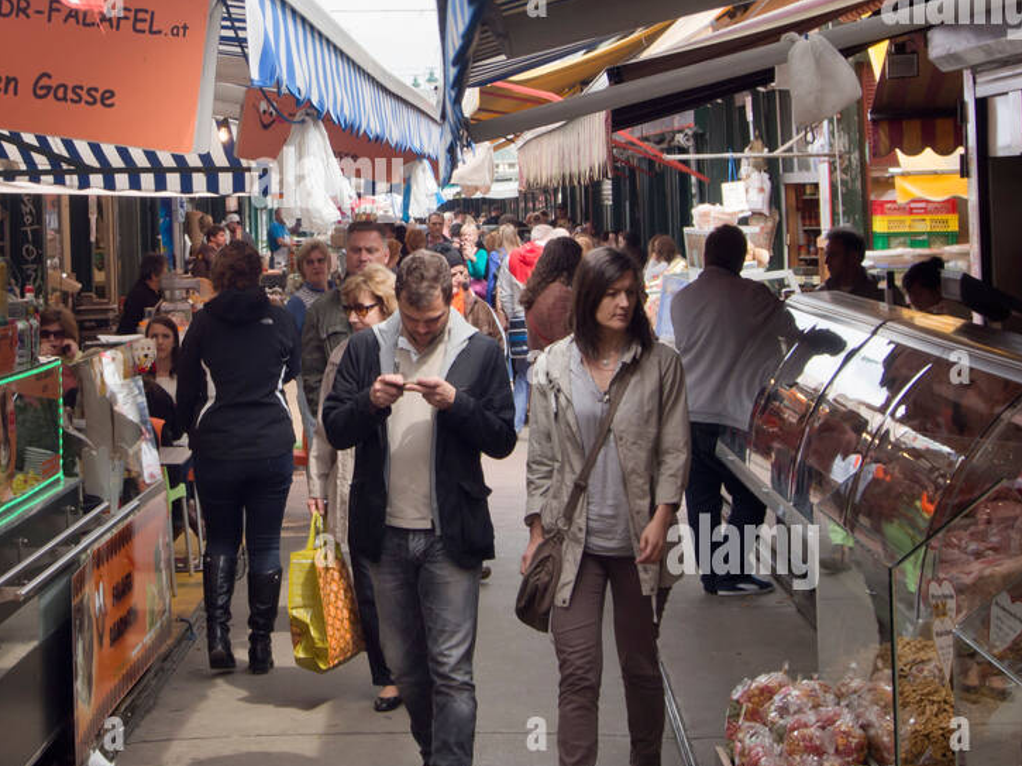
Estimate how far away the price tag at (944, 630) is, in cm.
358.4
